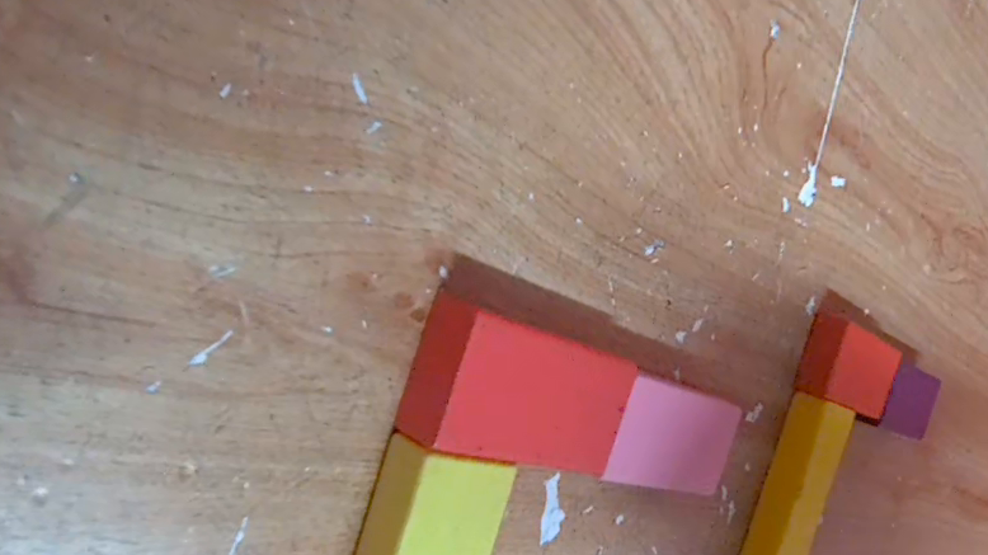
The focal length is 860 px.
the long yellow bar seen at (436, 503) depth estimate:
187 mm
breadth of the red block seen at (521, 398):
30 mm
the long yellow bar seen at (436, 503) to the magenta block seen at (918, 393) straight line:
269 mm
